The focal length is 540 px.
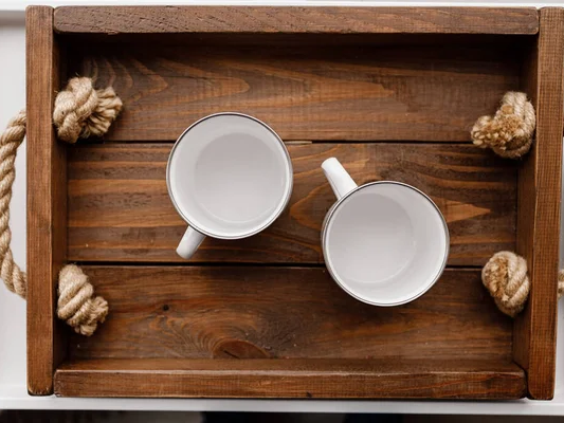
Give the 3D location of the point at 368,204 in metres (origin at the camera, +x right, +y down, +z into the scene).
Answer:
(0.10, -0.01, 0.59)

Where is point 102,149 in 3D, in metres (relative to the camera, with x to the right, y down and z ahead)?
(-0.20, -0.07, 0.61)

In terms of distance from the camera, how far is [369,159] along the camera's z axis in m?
0.60

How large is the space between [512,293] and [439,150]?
172 millimetres

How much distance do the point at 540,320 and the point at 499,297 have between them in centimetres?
4

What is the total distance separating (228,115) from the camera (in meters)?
0.55

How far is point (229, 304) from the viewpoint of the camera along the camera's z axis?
0.61 m

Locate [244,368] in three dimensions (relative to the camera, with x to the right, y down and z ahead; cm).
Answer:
(-4, 17, 58)

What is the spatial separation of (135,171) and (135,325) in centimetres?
17

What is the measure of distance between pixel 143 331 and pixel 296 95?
32cm

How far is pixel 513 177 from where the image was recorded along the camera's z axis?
604 mm

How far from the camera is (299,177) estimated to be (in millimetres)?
606

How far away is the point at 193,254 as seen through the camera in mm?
583

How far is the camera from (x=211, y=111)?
611mm

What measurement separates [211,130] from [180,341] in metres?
0.24

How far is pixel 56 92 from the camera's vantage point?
0.58 m

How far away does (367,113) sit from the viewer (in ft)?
1.99

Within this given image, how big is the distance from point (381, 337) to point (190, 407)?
231mm
